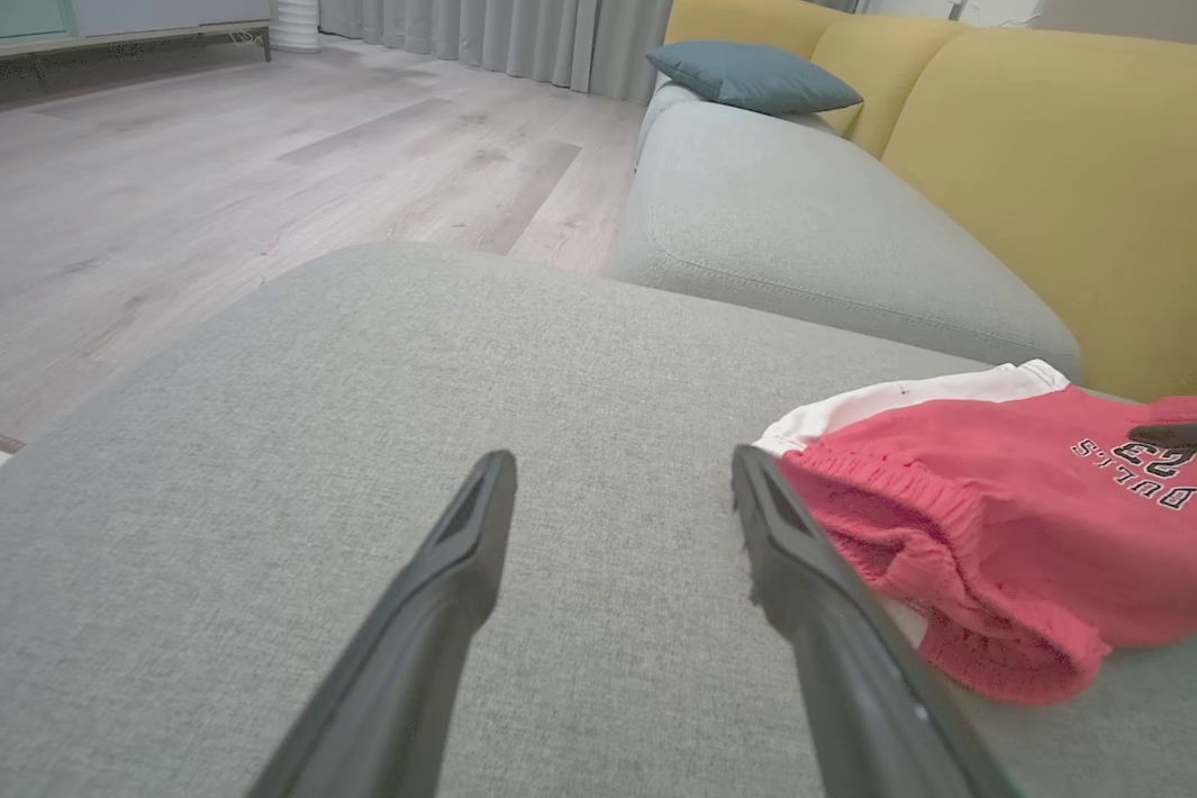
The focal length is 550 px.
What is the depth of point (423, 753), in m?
0.06
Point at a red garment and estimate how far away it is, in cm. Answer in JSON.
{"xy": [1072, 541], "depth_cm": 18.0}
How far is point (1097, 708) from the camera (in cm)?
19.3
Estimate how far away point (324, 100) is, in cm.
203.6
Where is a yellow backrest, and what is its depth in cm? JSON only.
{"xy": [1127, 159], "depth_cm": 67.6}
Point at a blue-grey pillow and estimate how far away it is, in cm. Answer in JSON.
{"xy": [742, 74], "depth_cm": 146.0}
